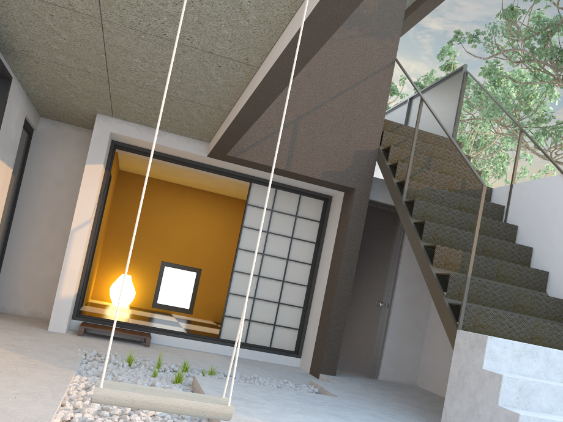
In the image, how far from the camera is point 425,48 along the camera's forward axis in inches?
756

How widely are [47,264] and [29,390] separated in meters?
3.29

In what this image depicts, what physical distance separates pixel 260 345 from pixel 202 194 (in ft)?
11.2

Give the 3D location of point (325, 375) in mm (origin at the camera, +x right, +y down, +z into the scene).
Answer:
(458, 1694, 5463)

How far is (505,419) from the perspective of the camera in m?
3.10

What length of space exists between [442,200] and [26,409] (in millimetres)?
4018

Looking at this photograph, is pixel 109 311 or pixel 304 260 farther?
pixel 109 311

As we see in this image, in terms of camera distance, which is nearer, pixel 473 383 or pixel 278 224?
pixel 473 383

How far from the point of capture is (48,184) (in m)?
6.01

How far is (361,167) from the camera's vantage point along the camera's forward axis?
582 centimetres

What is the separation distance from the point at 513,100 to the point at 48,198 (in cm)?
660

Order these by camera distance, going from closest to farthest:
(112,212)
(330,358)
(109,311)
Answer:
(330,358)
(109,311)
(112,212)

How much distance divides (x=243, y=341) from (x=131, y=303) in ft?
9.77

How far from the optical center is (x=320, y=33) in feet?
8.68

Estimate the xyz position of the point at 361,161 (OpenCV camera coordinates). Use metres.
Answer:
(0.86, -0.52, 5.83)

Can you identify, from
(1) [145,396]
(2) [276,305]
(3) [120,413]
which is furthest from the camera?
(2) [276,305]

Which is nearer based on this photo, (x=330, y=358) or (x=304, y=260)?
(x=330, y=358)

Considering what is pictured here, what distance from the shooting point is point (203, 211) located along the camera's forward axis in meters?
8.81

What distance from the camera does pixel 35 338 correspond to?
455cm

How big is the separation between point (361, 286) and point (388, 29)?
2833 millimetres

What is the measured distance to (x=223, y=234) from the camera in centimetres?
885

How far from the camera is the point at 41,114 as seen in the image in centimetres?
592

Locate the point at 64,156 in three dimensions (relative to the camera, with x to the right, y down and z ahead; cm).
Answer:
(-243, -61, 609)
